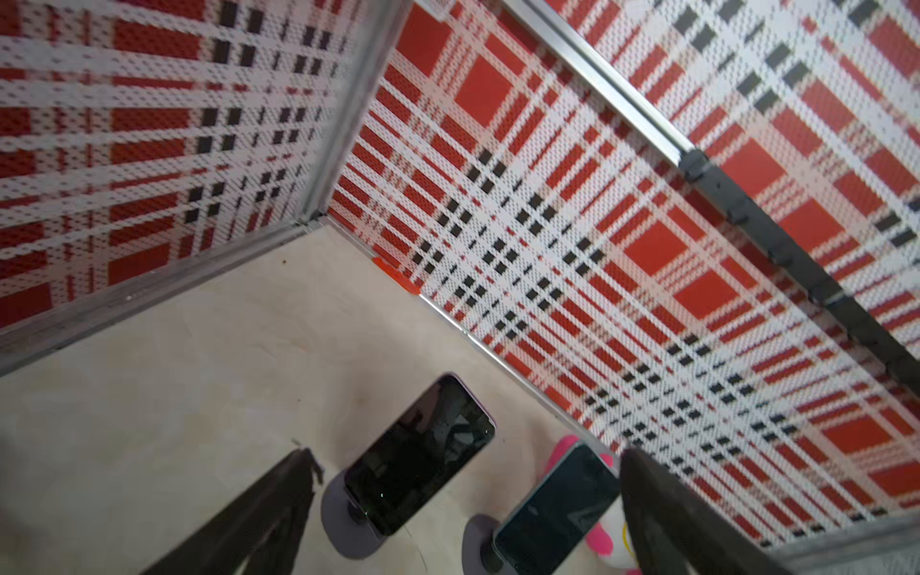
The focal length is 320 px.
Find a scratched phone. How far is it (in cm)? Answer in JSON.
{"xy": [445, 428], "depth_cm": 29.7}
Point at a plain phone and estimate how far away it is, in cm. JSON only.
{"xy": [554, 518], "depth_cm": 35.7}
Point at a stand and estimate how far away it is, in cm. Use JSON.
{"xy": [356, 540], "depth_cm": 33.4}
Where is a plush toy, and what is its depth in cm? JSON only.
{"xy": [608, 540], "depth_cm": 45.5}
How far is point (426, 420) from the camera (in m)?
0.300
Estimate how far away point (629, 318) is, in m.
0.599
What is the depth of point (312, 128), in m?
0.520
